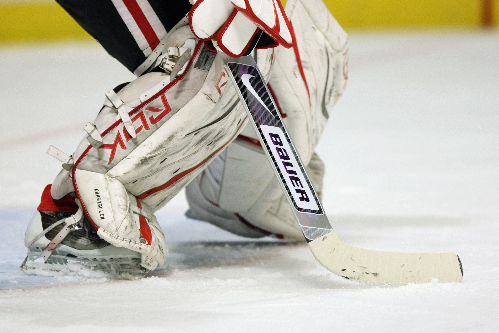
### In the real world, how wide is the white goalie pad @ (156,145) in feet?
0.9 feet.

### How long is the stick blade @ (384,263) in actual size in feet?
1.2 feet.

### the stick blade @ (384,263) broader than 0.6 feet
No.

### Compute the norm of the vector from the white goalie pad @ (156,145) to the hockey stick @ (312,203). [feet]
1.3 feet.

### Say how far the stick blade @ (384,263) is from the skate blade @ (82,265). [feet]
2.4 feet.

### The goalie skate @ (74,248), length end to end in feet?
1.0 feet.

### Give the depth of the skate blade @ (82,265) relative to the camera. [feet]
7.7 feet.

